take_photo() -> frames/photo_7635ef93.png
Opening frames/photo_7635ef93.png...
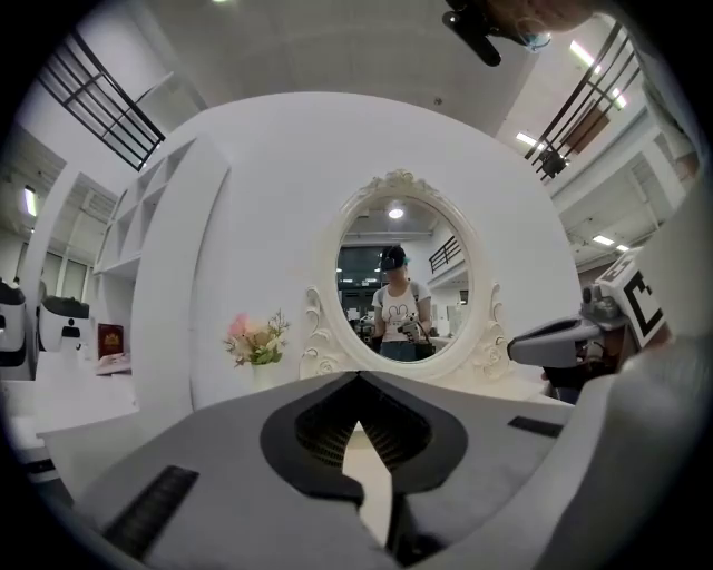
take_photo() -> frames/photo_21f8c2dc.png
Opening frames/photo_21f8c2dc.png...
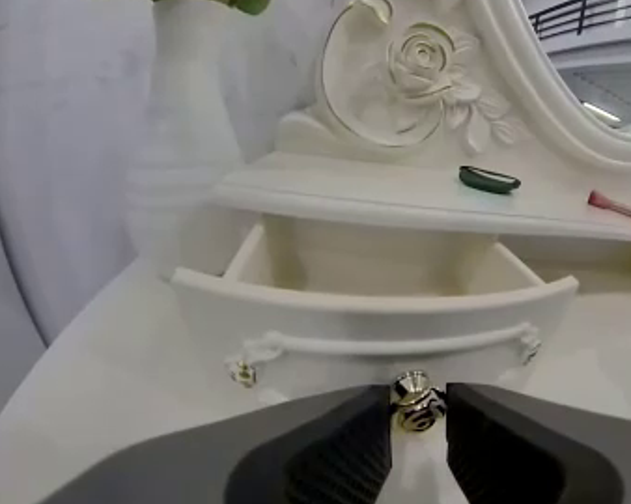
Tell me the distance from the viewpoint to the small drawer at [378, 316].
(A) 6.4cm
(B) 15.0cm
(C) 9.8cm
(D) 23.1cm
C

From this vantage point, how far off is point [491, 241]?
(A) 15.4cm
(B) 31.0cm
A

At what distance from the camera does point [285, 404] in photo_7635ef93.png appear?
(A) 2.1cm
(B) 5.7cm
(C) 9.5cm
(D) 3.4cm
B

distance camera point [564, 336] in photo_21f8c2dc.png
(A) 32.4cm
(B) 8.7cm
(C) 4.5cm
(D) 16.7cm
D

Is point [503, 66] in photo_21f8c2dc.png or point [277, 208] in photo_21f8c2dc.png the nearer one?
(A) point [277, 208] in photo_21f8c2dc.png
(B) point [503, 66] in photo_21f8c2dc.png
A

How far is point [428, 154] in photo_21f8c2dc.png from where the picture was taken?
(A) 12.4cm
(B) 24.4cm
B

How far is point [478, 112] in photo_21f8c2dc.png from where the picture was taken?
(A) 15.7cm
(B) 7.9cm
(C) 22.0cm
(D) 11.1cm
C

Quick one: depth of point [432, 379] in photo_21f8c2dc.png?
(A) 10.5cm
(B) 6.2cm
A

